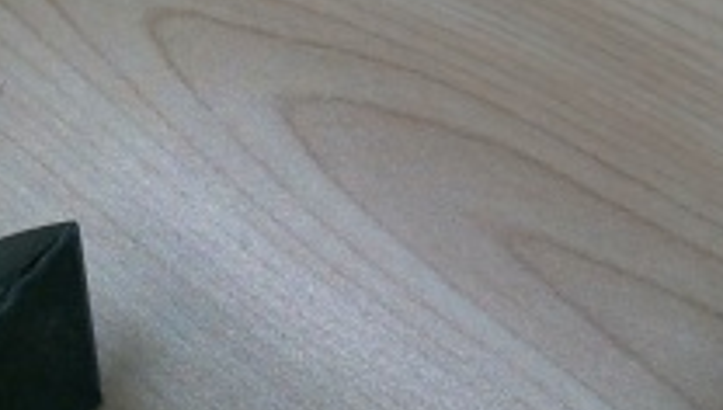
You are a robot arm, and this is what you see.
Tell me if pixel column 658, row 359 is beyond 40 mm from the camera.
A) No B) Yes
B) Yes
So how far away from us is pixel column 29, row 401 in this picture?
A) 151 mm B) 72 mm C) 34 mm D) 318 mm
B) 72 mm
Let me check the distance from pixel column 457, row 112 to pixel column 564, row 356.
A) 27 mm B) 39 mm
B) 39 mm
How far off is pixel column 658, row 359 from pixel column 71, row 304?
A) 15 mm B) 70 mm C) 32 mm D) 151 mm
B) 70 mm
